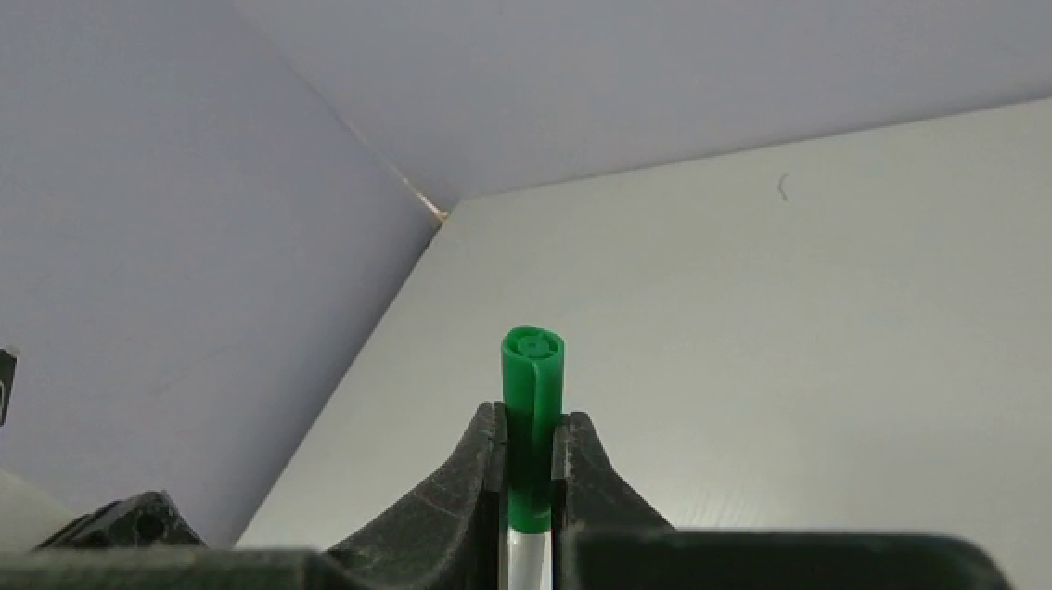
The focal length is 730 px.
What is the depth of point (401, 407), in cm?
74.2
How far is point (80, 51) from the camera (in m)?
0.701
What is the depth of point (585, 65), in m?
0.689
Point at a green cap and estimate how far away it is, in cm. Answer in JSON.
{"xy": [531, 351], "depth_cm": 14.2}
